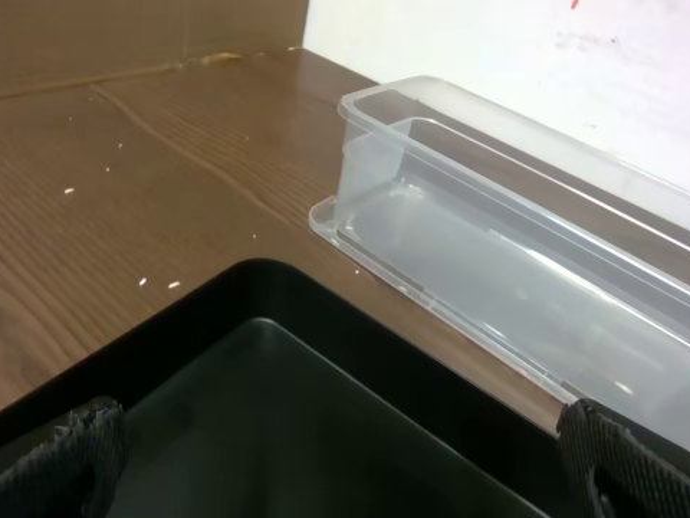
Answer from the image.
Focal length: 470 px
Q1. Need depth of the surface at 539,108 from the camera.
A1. 53.4 cm

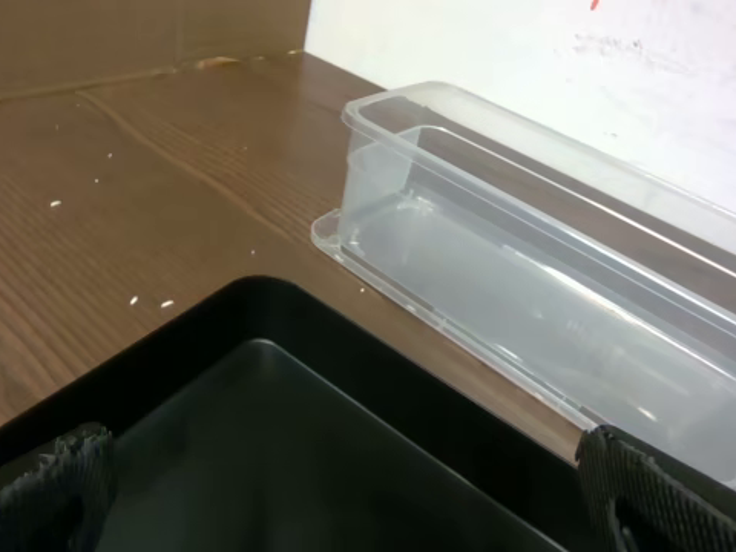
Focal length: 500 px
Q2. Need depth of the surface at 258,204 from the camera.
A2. 38.5 cm

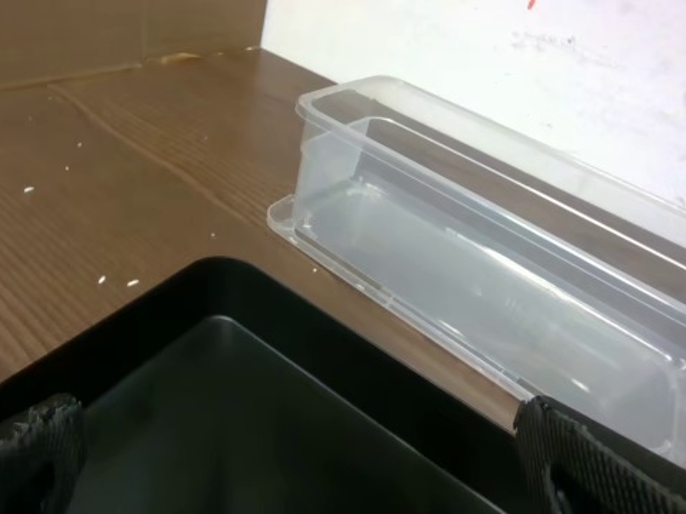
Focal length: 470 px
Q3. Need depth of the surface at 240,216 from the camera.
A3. 36.0 cm

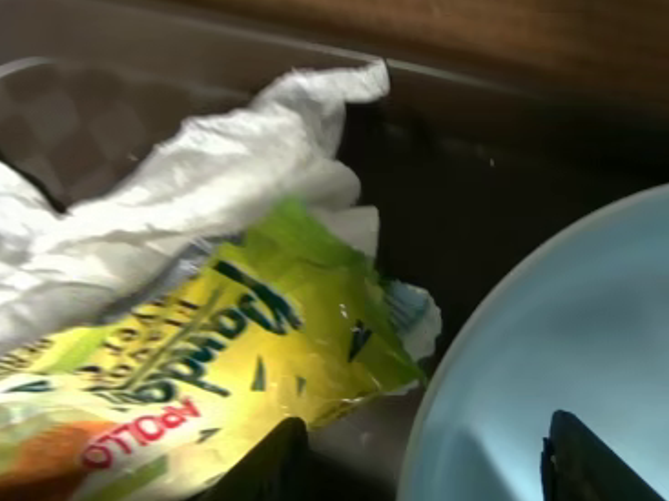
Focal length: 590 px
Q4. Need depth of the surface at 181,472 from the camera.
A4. 12.3 cm

